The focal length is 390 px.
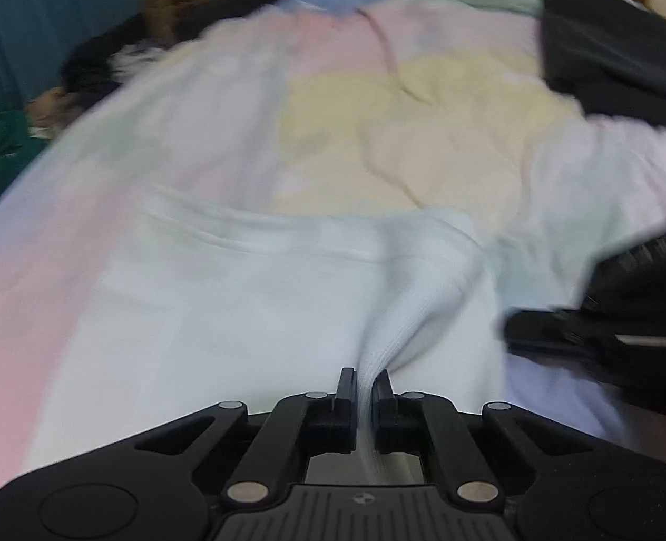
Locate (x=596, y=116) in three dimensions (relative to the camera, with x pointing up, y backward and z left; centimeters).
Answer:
(14.4, -28.0, -23.7)

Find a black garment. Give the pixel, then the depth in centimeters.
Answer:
(639, 58), 28.7 centimeters

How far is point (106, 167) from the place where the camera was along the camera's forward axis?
32.2 cm

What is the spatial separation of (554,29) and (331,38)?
0.28 meters

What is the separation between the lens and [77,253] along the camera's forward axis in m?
0.25

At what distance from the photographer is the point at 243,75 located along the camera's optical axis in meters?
0.39

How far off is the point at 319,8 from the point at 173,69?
0.847 ft

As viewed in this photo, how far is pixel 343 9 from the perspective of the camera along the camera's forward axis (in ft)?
1.69

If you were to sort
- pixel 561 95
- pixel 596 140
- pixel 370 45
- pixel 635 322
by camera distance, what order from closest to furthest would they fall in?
pixel 635 322, pixel 596 140, pixel 561 95, pixel 370 45

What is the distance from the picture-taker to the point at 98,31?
1.14 metres

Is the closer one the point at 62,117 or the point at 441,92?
the point at 441,92

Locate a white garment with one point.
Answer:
(266, 285)

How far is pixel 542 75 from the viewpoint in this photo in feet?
1.09

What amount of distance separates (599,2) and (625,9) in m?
0.04

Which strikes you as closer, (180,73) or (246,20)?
(180,73)

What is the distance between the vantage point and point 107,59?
2.971ft

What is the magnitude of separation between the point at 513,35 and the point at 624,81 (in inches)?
5.92

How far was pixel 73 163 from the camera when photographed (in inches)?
13.26

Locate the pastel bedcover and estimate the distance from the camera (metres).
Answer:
[413,117], 0.305 metres

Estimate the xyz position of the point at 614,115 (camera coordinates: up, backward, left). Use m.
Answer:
(0.150, -0.277, -0.258)
